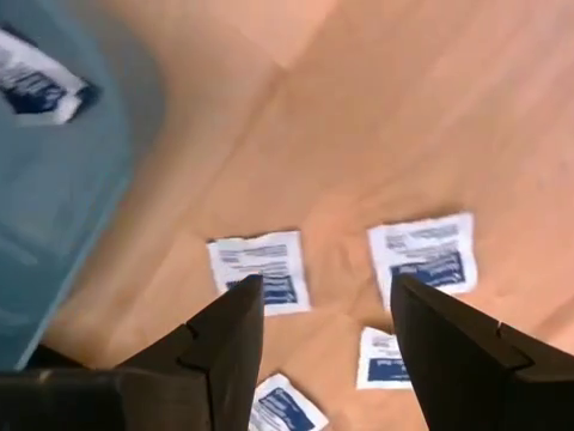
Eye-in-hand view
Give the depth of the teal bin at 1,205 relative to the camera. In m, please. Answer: 0.192 m.
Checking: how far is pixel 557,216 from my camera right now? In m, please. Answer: 0.183 m.
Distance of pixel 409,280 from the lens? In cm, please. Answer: 9.8 cm.
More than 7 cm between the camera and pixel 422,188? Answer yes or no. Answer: Yes.
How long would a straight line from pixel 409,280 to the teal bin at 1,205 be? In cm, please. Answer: 19.8 cm.
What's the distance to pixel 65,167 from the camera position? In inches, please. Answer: 7.2 in.
